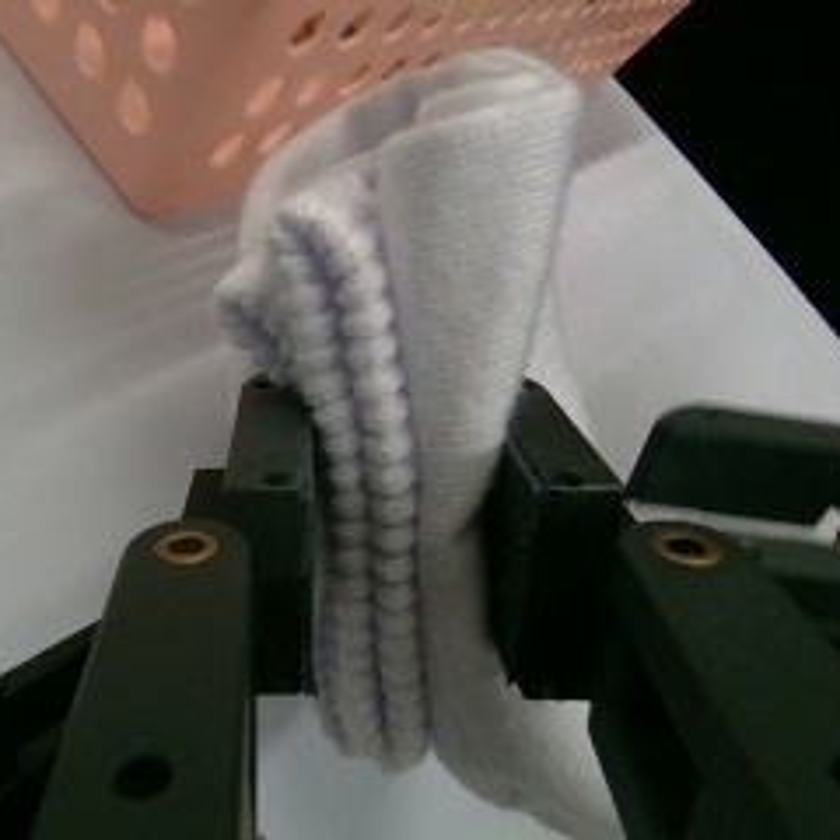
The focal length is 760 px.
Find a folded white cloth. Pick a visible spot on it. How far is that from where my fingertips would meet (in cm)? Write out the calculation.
Where the fingertips would meet: at (379, 433), depth ≈ 11.2 cm
Folded white cloth: at (428, 404), depth ≈ 9.0 cm
Ahead = object depth - fingertip depth = 9.0 - 11.2 = -2.2 cm
Right of the fingertips ≈ 0.4 cm
Down from the fingertips ≈ -0.4 cm
Straight-line distance = √(ahead² + right² + down²) = √((-2.2)² + 0.4² + (-0.4)²) = 2.3 cm
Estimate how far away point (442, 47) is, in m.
0.18
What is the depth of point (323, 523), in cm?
9.7
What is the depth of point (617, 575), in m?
0.07
